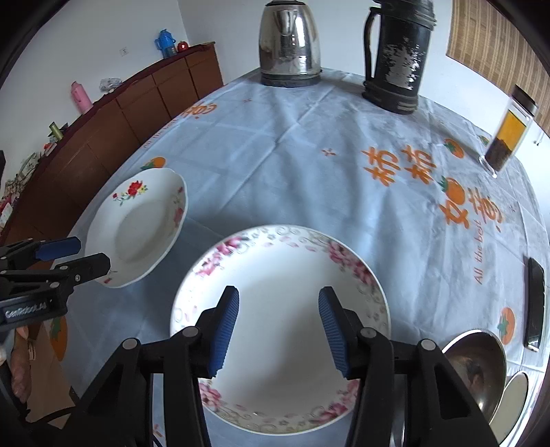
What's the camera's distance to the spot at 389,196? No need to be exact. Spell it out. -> Twenty-four centimetres
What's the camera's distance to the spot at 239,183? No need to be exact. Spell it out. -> Twenty-seven centimetres
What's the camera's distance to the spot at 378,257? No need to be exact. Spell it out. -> Twenty centimetres
